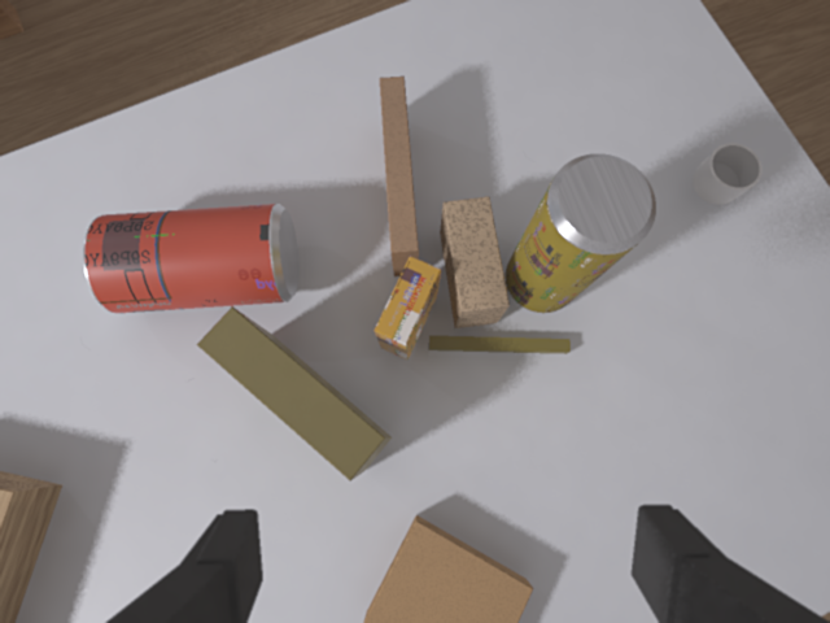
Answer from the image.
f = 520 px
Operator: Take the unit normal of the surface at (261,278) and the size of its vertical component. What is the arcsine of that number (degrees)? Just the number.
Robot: 43
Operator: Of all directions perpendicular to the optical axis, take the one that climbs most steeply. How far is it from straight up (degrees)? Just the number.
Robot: 77
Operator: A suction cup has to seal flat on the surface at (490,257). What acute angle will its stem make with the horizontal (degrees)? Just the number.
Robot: 90
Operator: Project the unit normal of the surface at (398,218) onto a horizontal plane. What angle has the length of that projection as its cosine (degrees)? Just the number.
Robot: 90
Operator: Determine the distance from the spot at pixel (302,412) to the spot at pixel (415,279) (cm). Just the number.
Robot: 10.1
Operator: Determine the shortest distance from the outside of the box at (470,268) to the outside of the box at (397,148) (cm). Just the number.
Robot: 1.9
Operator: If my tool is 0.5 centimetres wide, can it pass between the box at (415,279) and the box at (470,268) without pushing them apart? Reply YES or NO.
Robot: YES
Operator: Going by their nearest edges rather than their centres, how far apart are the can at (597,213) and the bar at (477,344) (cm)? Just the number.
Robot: 1.9
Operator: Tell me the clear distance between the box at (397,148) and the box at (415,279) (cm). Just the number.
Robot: 0.7
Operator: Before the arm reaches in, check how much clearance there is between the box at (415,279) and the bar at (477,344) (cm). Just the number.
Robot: 0.7
